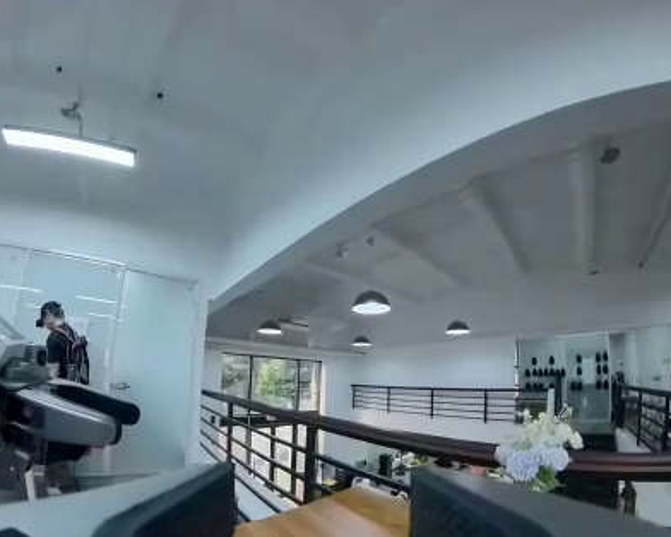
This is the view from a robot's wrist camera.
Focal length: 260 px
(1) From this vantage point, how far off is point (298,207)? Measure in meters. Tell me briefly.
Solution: Point (298,207) lies at roughly 1.96m from the camera.
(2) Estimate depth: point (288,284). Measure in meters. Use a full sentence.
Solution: Seen from the camera, point (288,284) lies at a depth of 5.95m.
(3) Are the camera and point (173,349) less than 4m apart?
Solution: Yes
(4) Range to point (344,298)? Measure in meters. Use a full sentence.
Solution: The distance between the camera and point (344,298) comes out to 6.63m.
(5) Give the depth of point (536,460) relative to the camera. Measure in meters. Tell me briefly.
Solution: The depth of point (536,460) is 0.32m.
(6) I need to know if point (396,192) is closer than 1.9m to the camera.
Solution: Yes
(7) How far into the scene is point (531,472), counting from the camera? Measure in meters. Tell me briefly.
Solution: Point (531,472) is at a depth of 0.32m.
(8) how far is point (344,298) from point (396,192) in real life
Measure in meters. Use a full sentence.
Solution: The segment joining point (396,192) and point (344,298) has a length of 5.40m.
